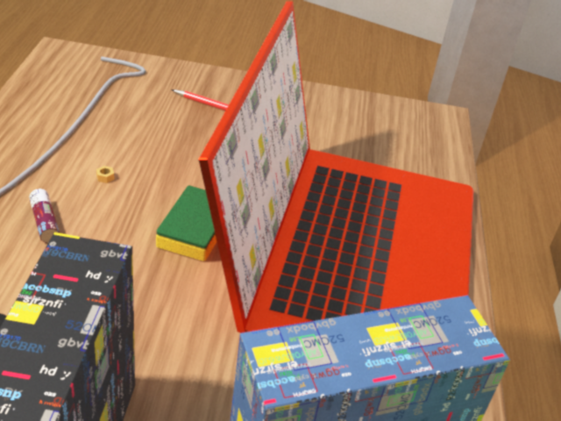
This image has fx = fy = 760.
> I need to know: is the nut at pixel (105, 174) over 2000 mm from the camera?
no
> Depth-wise, how much farther is the pen at pixel (202, 99) than the battery at pixel (43, 214)? Give it in millimeters. No need to be exact. Digits only.
239
> What depth would a depth sensor at the camera report for the laptop at pixel (321, 210)? Give it in millimeters. No need to be exact. Digits only.
905
> Range to point (439, 273)? Give it in millimeters. No need to be exact. Digits only.
845
> Is point (498, 250) or point (288, 140) the nearer one?
point (288, 140)
> Give me the range from the camera to point (358, 317). Give it in millimeters. No need to be exact. Digits only.
501
> Not the pixel distance, the real one: how far is the nut at pixel (105, 174) from point (376, 110)? Give it in millimeters. No need to be exact. Digits only.
415
